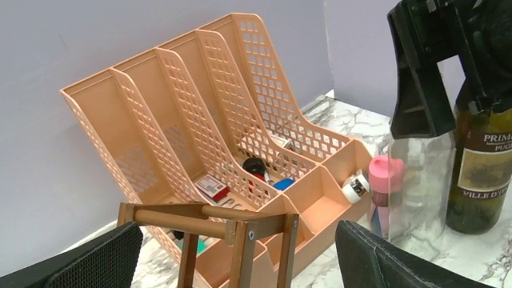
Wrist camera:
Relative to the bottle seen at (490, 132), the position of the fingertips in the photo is lower.
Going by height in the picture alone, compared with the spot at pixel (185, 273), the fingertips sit higher.
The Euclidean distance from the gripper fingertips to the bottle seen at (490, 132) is 35.4 centimeters.
